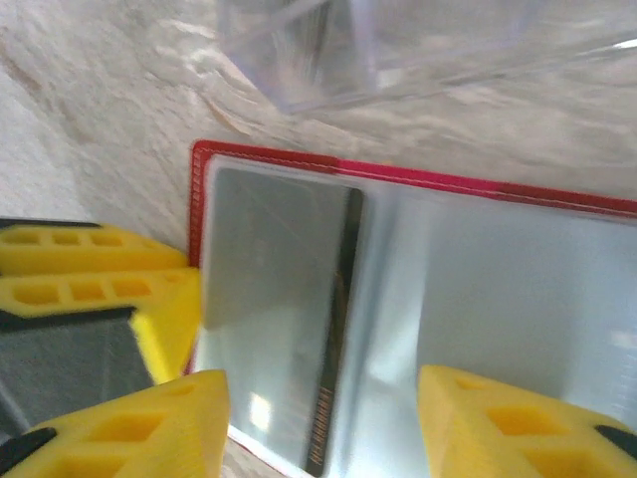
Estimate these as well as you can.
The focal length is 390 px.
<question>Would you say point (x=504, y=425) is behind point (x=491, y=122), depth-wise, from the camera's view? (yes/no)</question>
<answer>No</answer>
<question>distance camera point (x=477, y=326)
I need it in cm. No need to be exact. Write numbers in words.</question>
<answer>Ten centimetres</answer>
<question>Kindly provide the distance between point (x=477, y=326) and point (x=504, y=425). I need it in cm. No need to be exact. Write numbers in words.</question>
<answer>Three centimetres</answer>
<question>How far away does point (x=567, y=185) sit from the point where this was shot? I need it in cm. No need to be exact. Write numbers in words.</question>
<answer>Nine centimetres</answer>
